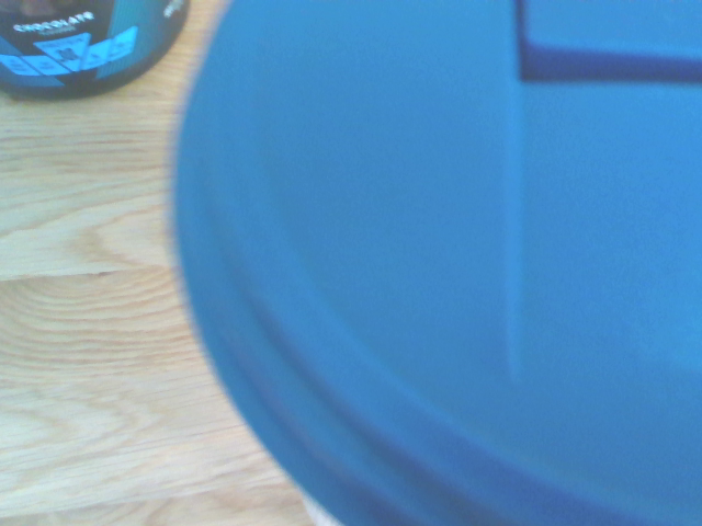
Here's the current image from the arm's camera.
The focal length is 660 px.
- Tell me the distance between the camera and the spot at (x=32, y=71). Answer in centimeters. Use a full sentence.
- The distance between the lens and the spot at (x=32, y=71) is 28.7 centimetres.
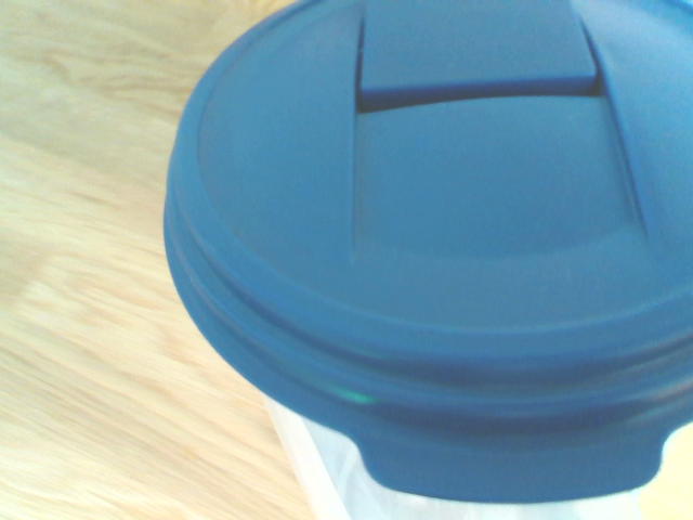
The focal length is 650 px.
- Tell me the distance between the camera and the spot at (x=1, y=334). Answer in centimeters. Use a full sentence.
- The distance between the lens and the spot at (x=1, y=334) is 35.9 centimetres.
